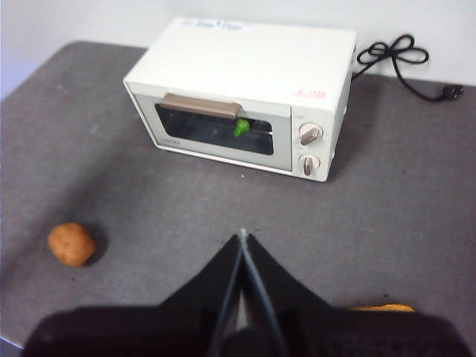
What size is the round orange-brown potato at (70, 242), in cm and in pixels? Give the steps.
Actual size ≈ 8.0 cm
Edges: (55, 227), (86, 259)
Apparent size = √((86 − 55)² + (259 − 227)²) = 45 px
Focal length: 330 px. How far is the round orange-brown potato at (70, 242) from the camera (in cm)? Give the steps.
Depth = focal length × actual size ÷ apparent size = 330 × 8.0 ÷ 45 = 58.7 cm
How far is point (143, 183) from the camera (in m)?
0.690
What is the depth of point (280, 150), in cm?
58.6
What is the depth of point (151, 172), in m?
0.706
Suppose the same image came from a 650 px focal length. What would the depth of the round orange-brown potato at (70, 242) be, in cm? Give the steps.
Depth = focal length × actual size ÷ apparent size = 650 × 8.0 ÷ 45 = 115.6 cm
